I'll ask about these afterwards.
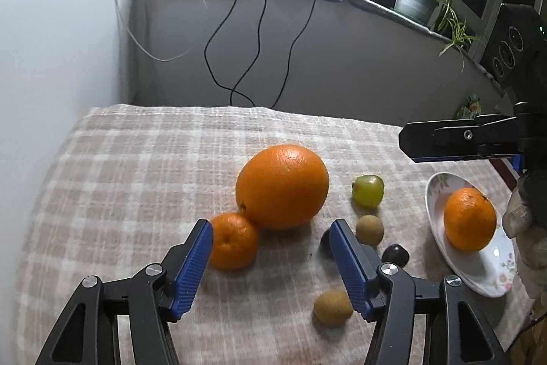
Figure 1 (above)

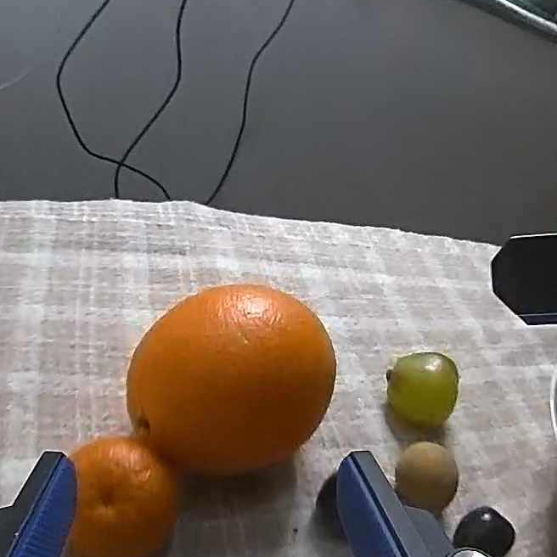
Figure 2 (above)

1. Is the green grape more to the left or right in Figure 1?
right
